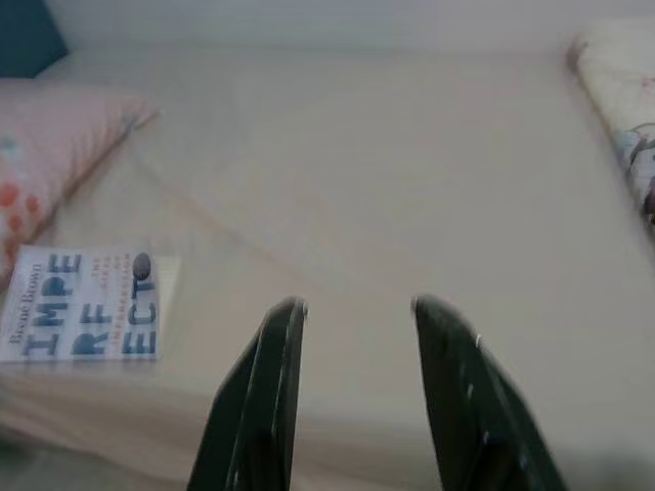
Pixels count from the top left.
Seen from the camera, which is farther off, pixel (x=310, y=186) or pixel (x=212, y=317)? Reply in plain English. Comparing pixel (x=310, y=186) with pixel (x=212, y=317), the object at greater depth is pixel (x=310, y=186).
Depth to pixel (x=455, y=72), please. Reply in plain English. Measured from the camera, pixel (x=455, y=72) is 91.1cm away.
Under 200cm from the camera, pixel (x=333, y=98)? True or false? true
Which is nearer in depth, pixel (x=141, y=215) or pixel (x=166, y=291)? Reply in plain English. In the depth comparison of pixel (x=141, y=215) and pixel (x=166, y=291), the closer one is pixel (x=166, y=291).
Quick one: depth of pixel (x=350, y=247)? Reply in plain English. The distance from the camera to pixel (x=350, y=247) is 58.1cm.
Work out how far pixel (x=333, y=98) is from pixel (x=350, y=247). Reply in plain English. The estimated distance from pixel (x=350, y=247) to pixel (x=333, y=98) is 40.1cm.
Pixel (x=310, y=186) to pixel (x=455, y=72), how far? Reply in plain English. Measured in 3D, the distance from pixel (x=310, y=186) to pixel (x=455, y=72) is 48.1cm.
